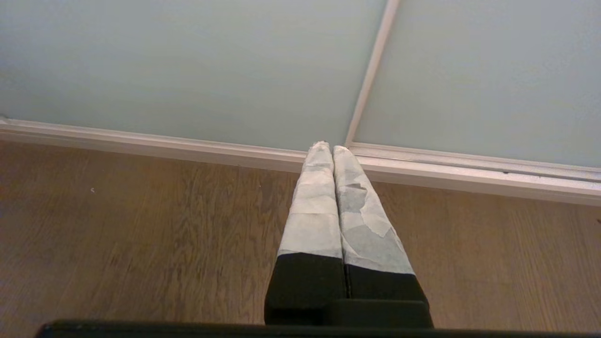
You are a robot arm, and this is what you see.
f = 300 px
How far into the scene is the point at (548,171), counting from the camera in meters? Answer in JSON. Answer: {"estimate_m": 0.662}
How far is the point at (473,287) from me, looking through this camera in meters? Answer in JSON. Answer: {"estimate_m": 0.661}
Along the viewing direction, how far away is the point at (435,258) in meters? Answer in JSON. Answer: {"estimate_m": 0.685}
depth of the point at (546,189)
Give it in meters. Answer in JSON. Answer: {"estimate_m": 0.718}
Find the distance between the point at (503,268) and the camera. Give it in meters. Answer in JSON. Answer: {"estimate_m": 0.681}
Need depth of the point at (169,131) from the camera. Give it in meters. Answer in JSON. Answer: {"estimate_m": 0.681}
i need the depth for the point at (456,162)
Give it in meters. Answer in JSON. Answer: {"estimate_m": 0.661}
